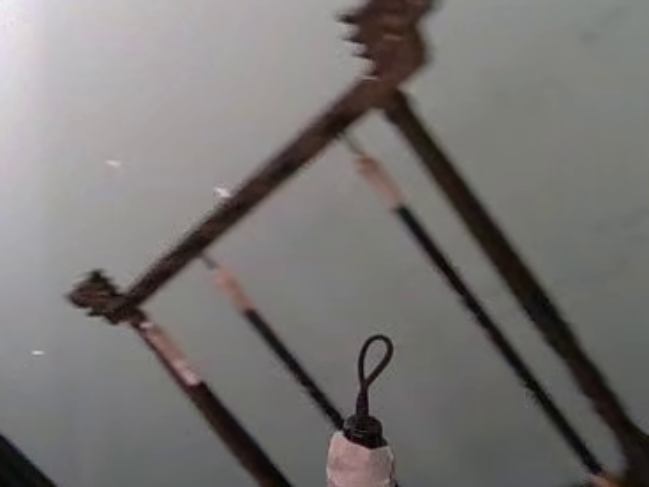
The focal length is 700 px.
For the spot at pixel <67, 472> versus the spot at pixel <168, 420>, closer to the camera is the spot at pixel <168, 420>.
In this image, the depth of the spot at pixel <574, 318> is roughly 48.4 cm.
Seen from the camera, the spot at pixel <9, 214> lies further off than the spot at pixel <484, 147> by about 28.5 cm.
